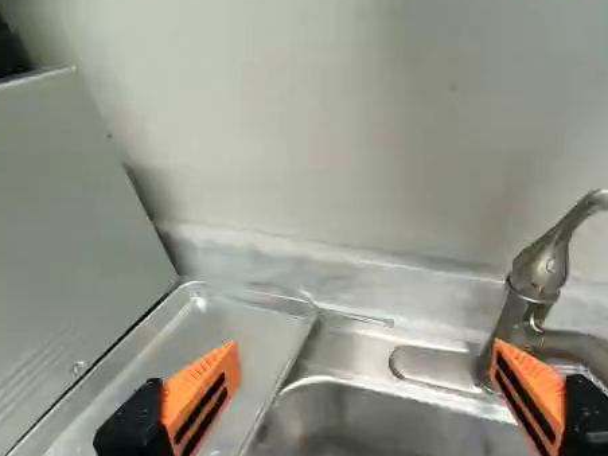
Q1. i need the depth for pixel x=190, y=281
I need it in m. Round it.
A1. 0.56 meters

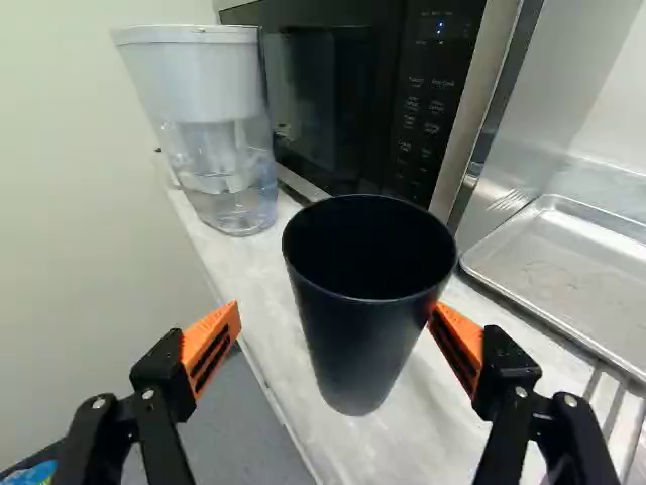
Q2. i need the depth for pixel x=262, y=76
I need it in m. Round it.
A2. 0.30 meters

